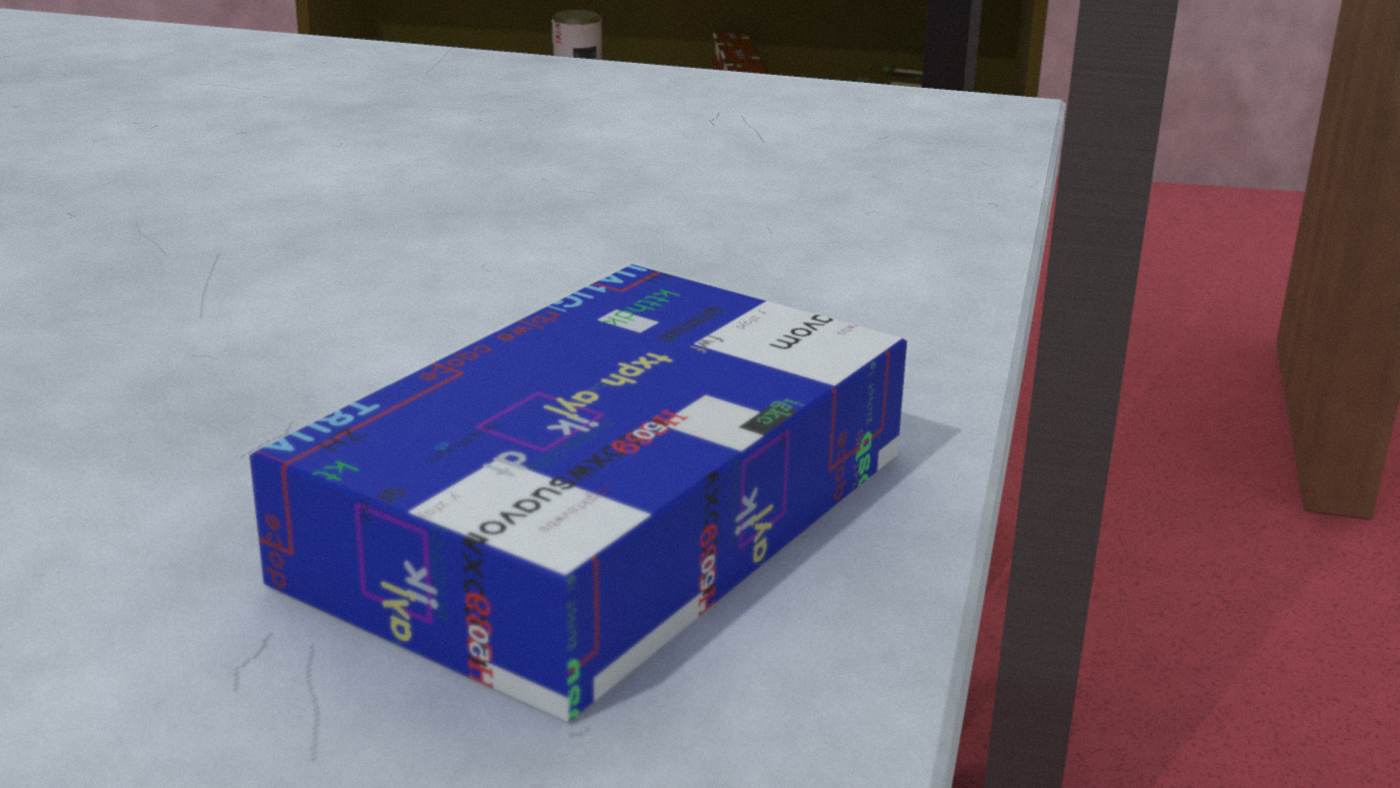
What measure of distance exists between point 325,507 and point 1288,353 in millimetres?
2368

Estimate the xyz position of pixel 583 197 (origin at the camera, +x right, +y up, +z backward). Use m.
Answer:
(-0.036, 0.060, -0.503)

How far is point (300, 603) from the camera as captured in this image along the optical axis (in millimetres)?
299

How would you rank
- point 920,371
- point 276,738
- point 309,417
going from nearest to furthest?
point 276,738 < point 309,417 < point 920,371

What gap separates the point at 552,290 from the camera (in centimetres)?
43.6

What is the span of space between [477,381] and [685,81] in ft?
1.084

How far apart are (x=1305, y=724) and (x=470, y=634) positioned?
1630 millimetres

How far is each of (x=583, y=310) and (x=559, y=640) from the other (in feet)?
0.349

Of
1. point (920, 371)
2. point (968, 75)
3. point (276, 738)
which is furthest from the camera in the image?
point (968, 75)

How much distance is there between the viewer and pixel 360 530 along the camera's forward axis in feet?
0.923

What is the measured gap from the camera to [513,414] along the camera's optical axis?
307 millimetres

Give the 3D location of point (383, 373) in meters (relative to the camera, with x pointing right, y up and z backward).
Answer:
(-0.075, 0.005, -0.388)

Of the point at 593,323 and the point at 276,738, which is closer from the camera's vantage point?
the point at 276,738

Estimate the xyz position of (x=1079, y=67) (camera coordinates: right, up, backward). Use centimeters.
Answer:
(25.8, 22.2, -111.7)

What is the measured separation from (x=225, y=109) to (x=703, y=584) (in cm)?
35.7

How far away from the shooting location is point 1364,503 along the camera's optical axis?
6.908 ft

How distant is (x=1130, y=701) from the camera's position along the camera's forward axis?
1756 millimetres

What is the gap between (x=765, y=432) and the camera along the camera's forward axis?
30.2 centimetres

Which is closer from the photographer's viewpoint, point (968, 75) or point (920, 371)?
point (920, 371)

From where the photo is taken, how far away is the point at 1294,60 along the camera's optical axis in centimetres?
320.0

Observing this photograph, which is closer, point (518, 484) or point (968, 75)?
point (518, 484)

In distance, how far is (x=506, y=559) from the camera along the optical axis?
0.861 ft

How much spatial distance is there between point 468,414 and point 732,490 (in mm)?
52
